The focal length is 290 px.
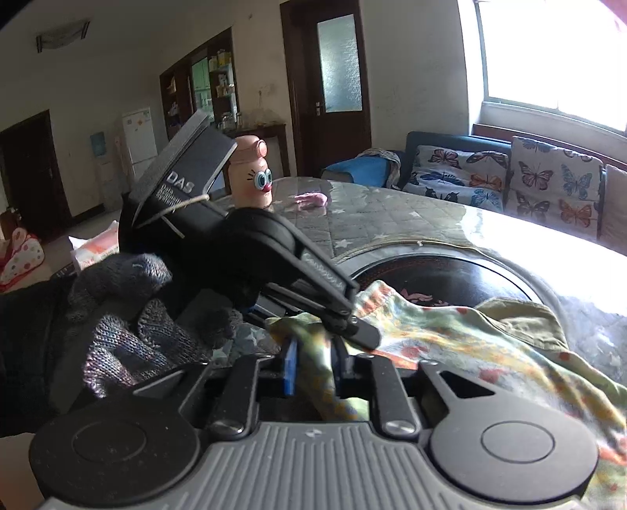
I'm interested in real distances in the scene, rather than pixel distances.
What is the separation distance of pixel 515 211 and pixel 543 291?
1402mm

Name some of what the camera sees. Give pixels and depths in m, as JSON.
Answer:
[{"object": "pink cartoon-faced bottle", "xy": [253, 177], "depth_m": 0.549}, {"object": "butterfly-print sofa", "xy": [510, 177], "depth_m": 1.339}]

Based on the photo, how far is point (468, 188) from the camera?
1.430 meters

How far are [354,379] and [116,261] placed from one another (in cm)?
12.6

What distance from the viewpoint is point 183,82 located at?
11.580 feet

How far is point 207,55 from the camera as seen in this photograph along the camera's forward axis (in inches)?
114.01

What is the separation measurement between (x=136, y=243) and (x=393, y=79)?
7.280 feet

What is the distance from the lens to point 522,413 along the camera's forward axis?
51mm

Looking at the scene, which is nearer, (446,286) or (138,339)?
(138,339)

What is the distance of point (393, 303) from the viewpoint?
27.0cm

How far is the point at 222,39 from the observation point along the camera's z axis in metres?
2.517

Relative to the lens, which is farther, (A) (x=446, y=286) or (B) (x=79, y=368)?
(A) (x=446, y=286)

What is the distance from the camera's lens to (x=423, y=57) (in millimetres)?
1497

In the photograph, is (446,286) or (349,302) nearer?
(349,302)

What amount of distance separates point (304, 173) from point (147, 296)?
2.815m

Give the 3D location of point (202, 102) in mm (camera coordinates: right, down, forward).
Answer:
(-1750, -2674, 3825)

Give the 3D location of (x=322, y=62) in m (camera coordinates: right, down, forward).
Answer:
(0.087, -2.020, 2.285)

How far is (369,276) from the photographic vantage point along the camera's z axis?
13.71 inches
